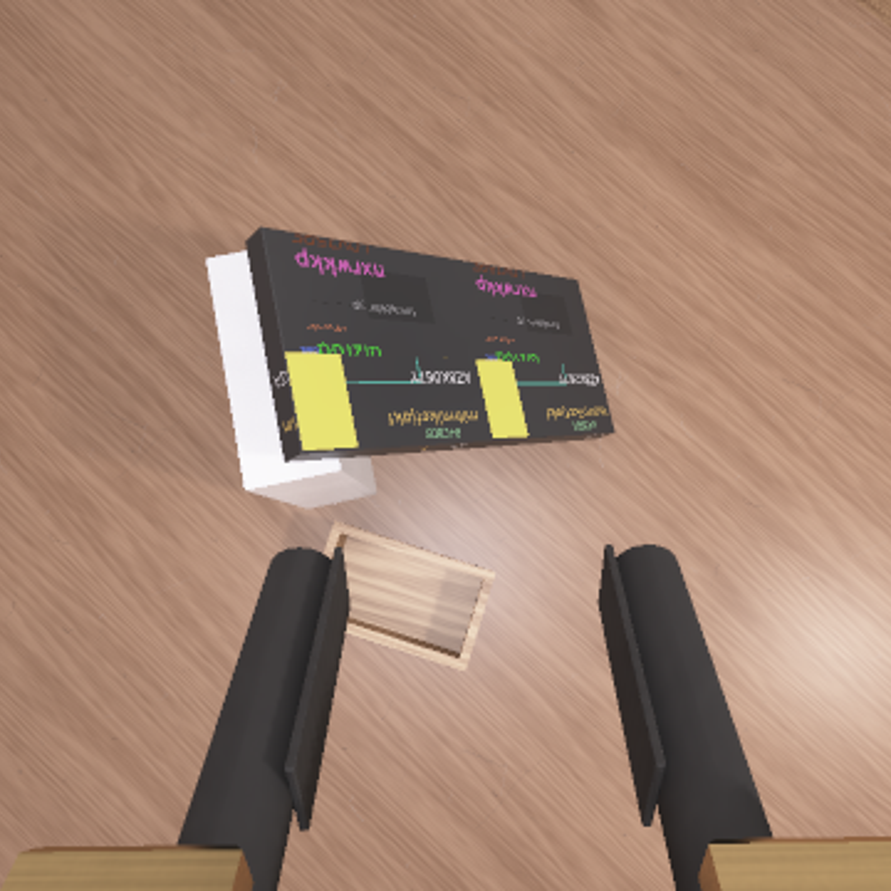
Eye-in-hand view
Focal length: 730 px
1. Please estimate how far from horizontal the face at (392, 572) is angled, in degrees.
0
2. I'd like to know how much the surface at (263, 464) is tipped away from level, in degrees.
0
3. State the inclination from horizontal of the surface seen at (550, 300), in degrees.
42
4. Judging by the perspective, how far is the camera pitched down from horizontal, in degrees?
81
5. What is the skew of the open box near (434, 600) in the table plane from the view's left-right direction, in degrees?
18
